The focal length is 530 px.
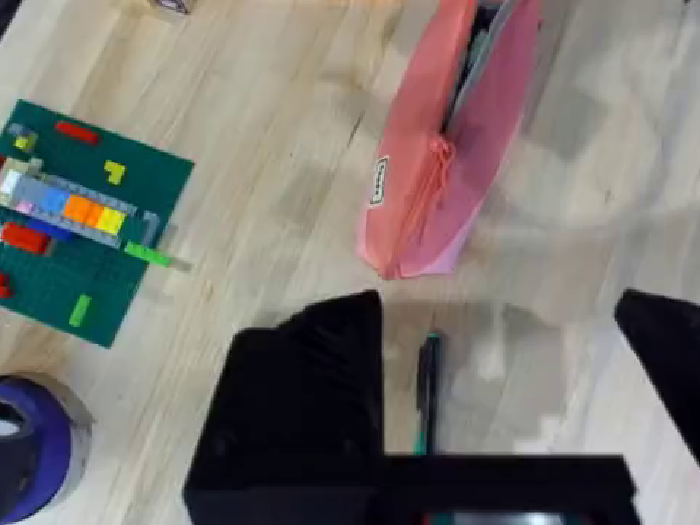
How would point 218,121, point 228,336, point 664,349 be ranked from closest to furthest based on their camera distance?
point 664,349 → point 228,336 → point 218,121

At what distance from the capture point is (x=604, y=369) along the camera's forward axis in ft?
1.288

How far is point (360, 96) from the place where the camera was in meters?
0.445

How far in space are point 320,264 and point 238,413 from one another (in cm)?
30.5

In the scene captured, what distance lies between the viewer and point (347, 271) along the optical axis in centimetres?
41.9

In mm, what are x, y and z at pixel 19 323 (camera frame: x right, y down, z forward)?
(-258, 47, 430)

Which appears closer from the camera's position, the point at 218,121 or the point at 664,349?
the point at 664,349

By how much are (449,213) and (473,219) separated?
32 mm

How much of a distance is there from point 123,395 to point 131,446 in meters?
0.039

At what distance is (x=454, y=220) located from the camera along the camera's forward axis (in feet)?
1.224

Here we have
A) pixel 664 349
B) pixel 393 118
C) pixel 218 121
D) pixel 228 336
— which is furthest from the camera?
pixel 218 121

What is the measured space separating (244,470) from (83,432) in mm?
356

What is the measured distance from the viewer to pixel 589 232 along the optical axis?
412 mm

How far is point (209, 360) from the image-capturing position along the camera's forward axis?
414 mm

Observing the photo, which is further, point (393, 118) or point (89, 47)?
point (89, 47)

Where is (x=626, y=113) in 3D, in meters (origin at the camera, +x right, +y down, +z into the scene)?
(0.228, -0.123, 0.427)

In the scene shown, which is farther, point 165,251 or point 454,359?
point 165,251

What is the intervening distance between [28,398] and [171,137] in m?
0.222

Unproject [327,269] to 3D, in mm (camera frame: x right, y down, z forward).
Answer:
(-17, 5, 421)

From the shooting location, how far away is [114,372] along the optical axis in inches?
16.45

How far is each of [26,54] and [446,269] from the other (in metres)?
0.402

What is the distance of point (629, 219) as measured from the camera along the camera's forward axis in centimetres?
41.2

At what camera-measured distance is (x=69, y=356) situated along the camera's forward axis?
423 millimetres
